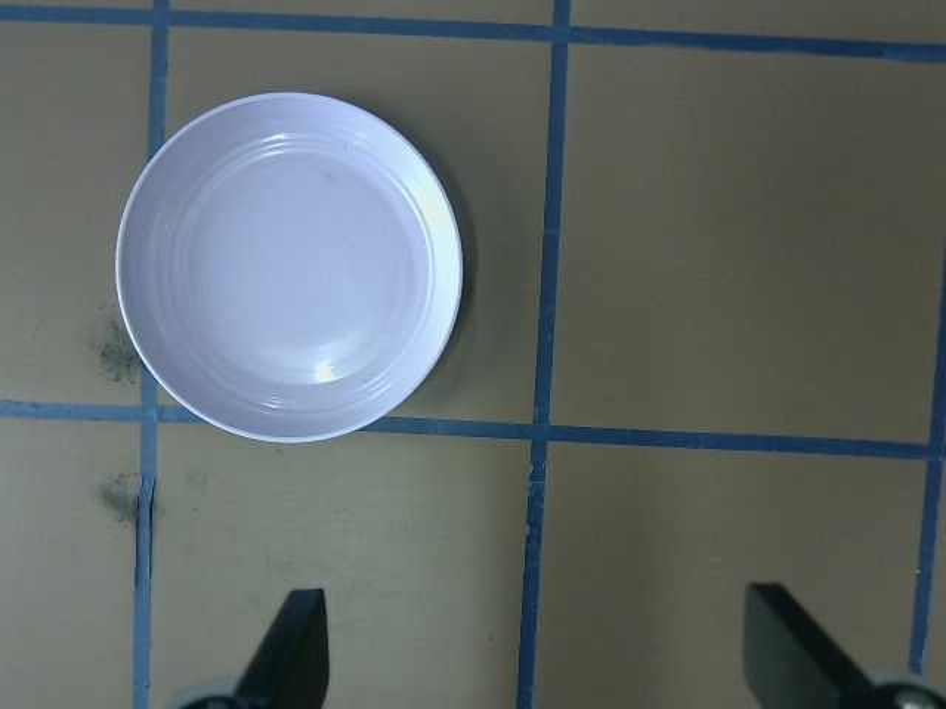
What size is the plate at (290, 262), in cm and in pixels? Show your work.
True size ≈ 19.6 cm
Opposite edges: (288, 93), (288, 440)
Size in pixels = 440 − 93 = 347 px
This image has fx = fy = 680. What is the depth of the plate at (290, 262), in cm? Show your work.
Distance from the camera = focal length × true size ÷ size in pixels = 680 × 19.6 ÷ 347 = 38.4 cm
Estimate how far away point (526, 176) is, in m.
0.406
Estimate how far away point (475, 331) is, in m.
0.410
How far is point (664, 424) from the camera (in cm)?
41.1
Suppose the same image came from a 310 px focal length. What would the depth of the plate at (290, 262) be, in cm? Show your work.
Distance from the camera = focal length × true size ÷ size in pixels = 310 × 19.6 ÷ 347 = 17.5 cm
